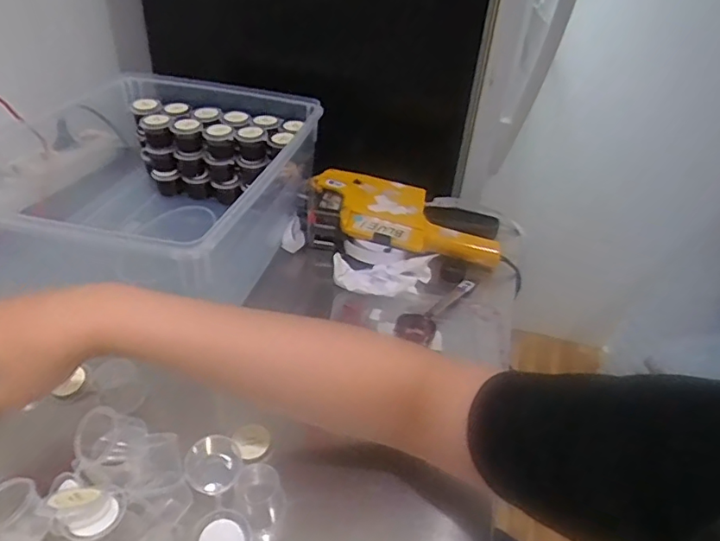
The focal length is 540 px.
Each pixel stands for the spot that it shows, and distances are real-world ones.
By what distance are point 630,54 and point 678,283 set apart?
3.066 feet

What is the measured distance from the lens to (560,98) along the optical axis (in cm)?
91.9

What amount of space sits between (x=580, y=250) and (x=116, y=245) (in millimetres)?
1291

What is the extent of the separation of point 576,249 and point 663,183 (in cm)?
29.5

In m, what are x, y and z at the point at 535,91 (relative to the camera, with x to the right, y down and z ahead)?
(0.303, -0.309, 0.928)

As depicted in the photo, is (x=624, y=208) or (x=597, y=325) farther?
(x=597, y=325)

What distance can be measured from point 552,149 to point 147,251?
0.92 meters

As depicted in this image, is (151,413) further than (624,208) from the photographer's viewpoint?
No

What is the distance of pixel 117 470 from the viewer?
37.0 centimetres

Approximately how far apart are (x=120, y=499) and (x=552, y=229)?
1214 mm

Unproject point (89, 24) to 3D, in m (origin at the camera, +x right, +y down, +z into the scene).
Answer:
(-0.399, -0.362, 0.793)

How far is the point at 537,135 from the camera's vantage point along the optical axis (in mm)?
1075

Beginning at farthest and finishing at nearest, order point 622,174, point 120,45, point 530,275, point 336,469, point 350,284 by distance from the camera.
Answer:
point 530,275 > point 622,174 > point 120,45 > point 350,284 > point 336,469

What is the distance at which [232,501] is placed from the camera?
374 mm

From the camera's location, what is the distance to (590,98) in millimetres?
895

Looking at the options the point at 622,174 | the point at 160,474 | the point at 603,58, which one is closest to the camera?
the point at 160,474

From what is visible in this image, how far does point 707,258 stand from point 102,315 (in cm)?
145.7

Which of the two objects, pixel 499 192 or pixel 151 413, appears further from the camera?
pixel 499 192

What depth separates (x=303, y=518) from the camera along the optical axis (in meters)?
0.39

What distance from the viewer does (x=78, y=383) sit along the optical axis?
0.46 m

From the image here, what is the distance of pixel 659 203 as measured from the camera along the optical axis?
1.20m

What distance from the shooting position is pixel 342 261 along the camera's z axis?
1.939ft

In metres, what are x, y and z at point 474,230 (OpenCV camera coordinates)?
(0.143, -0.050, 0.675)
